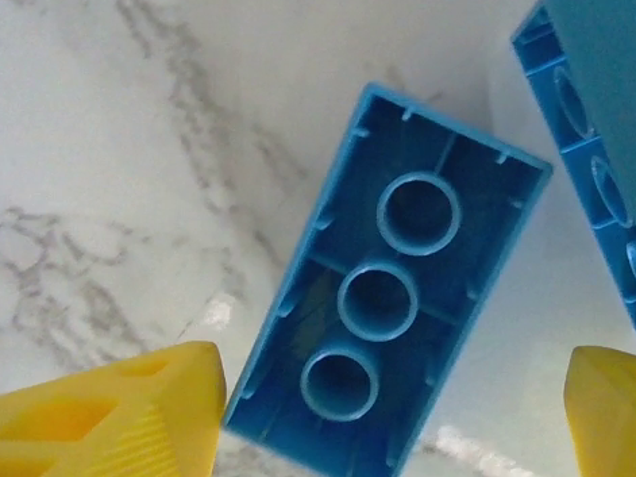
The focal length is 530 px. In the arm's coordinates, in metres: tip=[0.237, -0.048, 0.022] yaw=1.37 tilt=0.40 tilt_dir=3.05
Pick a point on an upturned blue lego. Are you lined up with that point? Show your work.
Upturned blue lego: pixel (392, 292)
Spot straight below the gripper: (395, 371)
Gap right in the image ≈ 0.000 m
Gap up in the image ≈ 0.015 m
Image right, in the arm's axes = (cos(yaw), sin(yaw)) = (cos(1.37), sin(1.37)) = (0.199, 0.980)
Image up, in the arm's axes = (-sin(yaw), cos(yaw)) = (-0.980, 0.199)
Move = gap right * image right + gap up * image up = 0.000 * (0.199, 0.980) + 0.015 * (-0.980, 0.199) = (-0.015, 0.003) m
Goal = tip + move = (0.237, -0.048) + (-0.015, 0.003) = (0.222, -0.045) m
Length of the move = sqrt((-0.015)^2 + 0.003^2) = 0.015 m
Lined up (within 0.02 m)? 0.015 < 0.02, so yes
